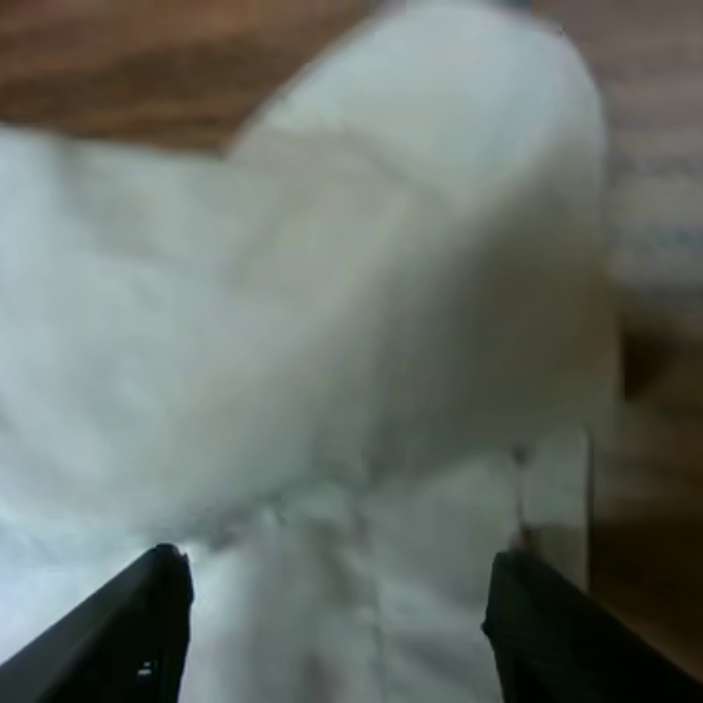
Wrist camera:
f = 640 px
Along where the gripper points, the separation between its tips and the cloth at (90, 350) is 2.0 inches.
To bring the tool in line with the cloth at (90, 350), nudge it left.
